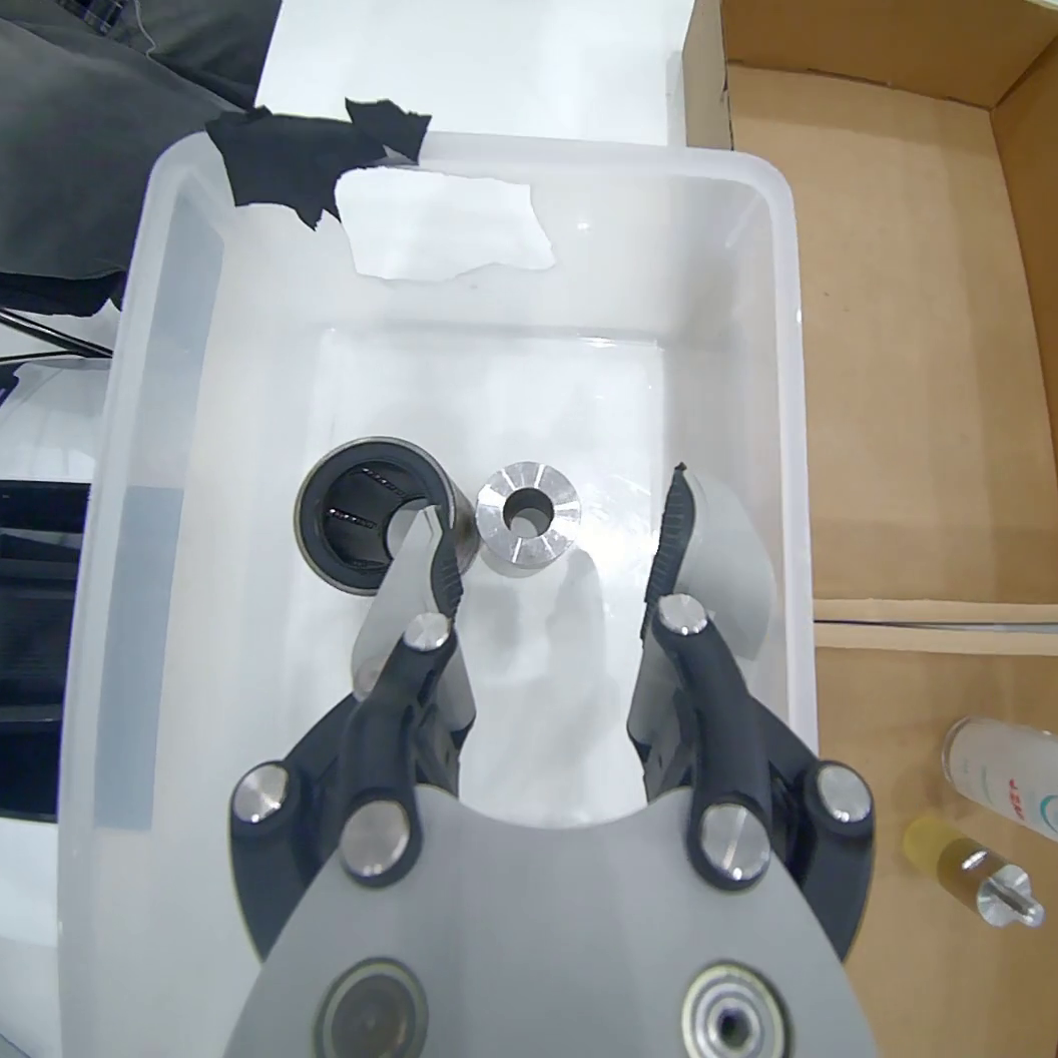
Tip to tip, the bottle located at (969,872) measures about 5.9 cm.
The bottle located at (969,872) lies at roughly 17.4 cm from the camera.
